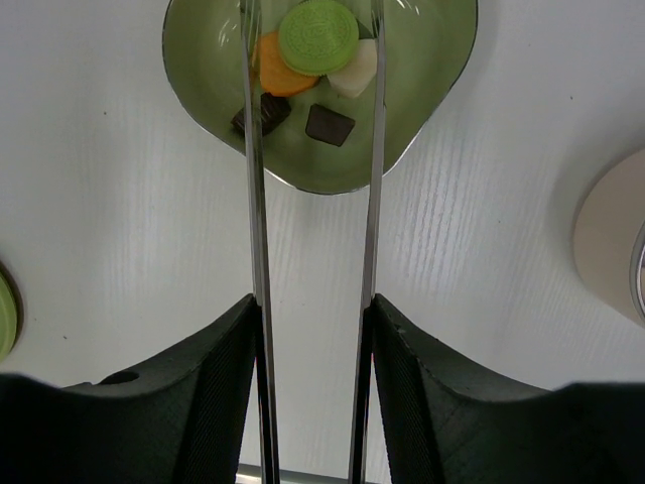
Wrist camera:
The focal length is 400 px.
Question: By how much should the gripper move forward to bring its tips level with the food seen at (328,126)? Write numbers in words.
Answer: four inches

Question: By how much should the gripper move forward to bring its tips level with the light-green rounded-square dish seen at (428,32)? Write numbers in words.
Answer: six inches

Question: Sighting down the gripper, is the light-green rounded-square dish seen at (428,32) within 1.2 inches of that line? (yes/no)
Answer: no

